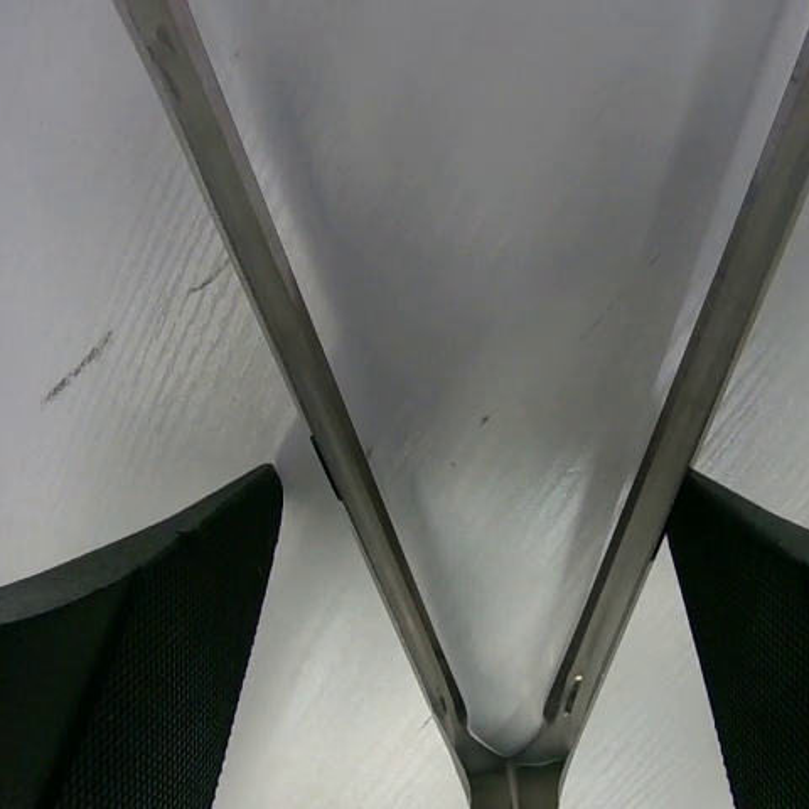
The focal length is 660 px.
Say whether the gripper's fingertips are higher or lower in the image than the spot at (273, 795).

In the image, the gripper's fingertips appear higher than the spot at (273, 795).

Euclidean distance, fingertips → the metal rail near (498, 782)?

Distance is 9.8 cm.

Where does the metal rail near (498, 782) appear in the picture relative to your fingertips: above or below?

In the picture, the metal rail near (498, 782) is below the fingertips.

